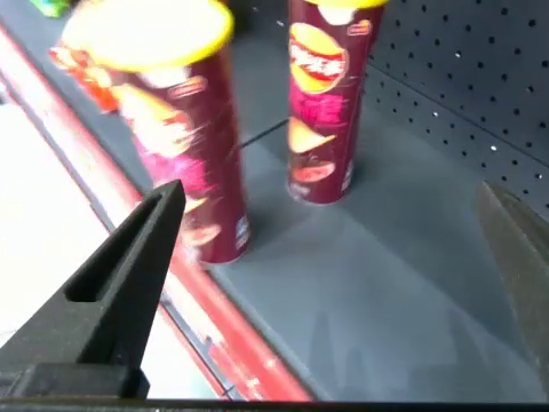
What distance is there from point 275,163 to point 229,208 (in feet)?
0.514

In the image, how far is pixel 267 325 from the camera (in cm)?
30.9

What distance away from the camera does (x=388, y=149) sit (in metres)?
0.438

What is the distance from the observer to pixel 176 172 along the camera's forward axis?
0.240 metres

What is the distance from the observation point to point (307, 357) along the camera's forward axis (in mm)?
292

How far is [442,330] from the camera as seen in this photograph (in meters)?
0.304

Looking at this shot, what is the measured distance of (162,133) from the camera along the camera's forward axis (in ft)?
0.698

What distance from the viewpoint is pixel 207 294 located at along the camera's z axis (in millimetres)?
333

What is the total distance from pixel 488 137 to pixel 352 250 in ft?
0.630

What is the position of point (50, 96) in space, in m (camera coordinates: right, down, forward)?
(-0.290, -0.142, 0.508)

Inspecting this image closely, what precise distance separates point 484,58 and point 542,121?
0.080 metres

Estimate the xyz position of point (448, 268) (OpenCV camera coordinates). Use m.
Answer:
(0.162, 0.058, 0.339)

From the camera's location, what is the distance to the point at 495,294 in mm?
323

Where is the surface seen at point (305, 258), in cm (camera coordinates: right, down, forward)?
(3.0, 4.8, 34.8)

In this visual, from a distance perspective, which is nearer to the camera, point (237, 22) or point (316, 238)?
point (316, 238)

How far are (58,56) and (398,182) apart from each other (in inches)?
19.64

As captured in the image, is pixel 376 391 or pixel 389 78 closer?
pixel 376 391

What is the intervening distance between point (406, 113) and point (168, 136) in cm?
33.1

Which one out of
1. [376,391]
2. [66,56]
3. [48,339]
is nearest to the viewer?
[48,339]

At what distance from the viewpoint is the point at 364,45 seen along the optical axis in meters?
0.247

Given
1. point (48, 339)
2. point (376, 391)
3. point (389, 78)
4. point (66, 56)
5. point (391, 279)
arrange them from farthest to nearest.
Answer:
point (66, 56) > point (389, 78) > point (391, 279) > point (376, 391) > point (48, 339)

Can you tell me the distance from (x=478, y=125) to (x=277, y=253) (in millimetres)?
253

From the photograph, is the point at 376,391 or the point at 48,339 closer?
the point at 48,339
